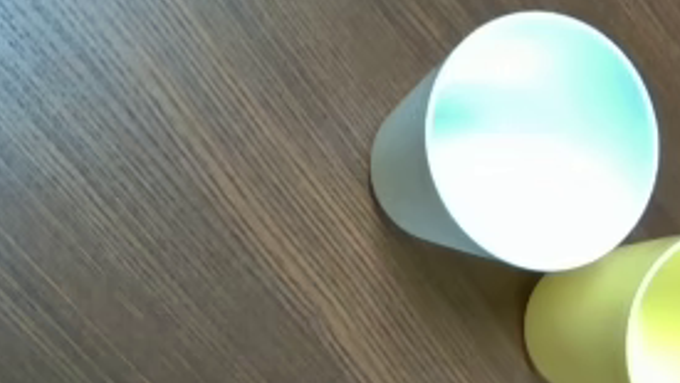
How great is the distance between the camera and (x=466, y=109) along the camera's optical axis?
313 mm

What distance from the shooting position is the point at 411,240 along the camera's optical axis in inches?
12.45

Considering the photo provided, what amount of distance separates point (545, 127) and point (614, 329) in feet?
0.23

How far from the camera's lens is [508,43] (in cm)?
25.0

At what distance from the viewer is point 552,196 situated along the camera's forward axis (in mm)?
264

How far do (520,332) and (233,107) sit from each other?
14.6 centimetres

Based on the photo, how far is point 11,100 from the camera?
0.914ft

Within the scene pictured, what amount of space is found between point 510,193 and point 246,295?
10.2 cm

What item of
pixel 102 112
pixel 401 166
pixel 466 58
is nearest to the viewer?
pixel 466 58

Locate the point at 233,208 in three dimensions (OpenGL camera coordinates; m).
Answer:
(-0.040, -0.007, -0.297)

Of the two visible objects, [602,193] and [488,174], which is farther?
[488,174]

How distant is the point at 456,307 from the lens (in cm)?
31.9

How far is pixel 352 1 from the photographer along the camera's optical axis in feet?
1.04

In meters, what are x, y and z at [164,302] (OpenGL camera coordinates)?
(-0.064, -0.040, -0.287)

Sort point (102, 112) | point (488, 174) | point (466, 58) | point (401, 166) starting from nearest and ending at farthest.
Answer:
point (466, 58) < point (401, 166) < point (102, 112) < point (488, 174)

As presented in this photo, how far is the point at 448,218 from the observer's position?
0.773 feet

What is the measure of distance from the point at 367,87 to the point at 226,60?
55 mm

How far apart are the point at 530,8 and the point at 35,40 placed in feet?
0.64

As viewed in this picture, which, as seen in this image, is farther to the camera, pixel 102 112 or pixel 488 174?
pixel 488 174

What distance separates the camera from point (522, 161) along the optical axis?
287 mm

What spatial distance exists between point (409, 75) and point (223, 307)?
11.6 cm

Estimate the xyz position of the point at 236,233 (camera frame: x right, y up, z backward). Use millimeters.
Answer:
(-39, -16, -297)

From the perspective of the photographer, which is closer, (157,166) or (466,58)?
(466,58)
